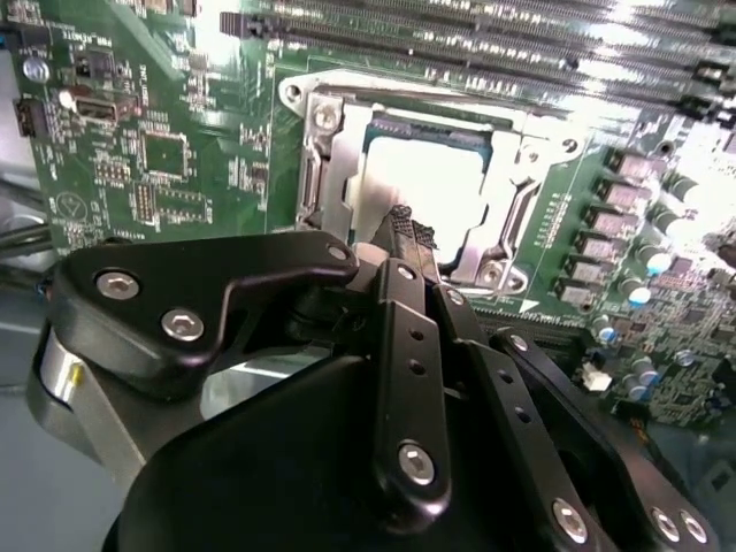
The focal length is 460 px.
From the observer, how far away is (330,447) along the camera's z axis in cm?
6.8

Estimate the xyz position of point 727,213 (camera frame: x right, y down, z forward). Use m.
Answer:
(0.129, -0.022, 0.161)

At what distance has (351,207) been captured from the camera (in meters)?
0.163

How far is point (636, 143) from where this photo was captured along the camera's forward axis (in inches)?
5.96

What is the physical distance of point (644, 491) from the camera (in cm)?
8.1

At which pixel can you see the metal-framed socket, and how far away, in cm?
(324, 143), 15.5 cm

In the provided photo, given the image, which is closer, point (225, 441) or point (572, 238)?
point (225, 441)

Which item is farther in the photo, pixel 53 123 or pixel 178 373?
pixel 53 123

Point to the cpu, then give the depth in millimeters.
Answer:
[443,173], 154 millimeters

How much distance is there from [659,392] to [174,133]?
9.13 inches

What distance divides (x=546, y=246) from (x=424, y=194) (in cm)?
5.3

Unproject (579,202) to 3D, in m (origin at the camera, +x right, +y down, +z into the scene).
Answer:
(0.076, -0.025, 0.163)

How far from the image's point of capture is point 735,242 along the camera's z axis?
0.167 m

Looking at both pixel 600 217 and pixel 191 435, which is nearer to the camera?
pixel 191 435

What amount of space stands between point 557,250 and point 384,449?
0.136 meters

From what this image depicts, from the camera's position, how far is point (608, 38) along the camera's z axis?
134mm

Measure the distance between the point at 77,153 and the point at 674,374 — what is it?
26.2 centimetres

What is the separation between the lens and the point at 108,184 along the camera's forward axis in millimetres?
173

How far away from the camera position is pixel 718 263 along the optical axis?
0.562 ft
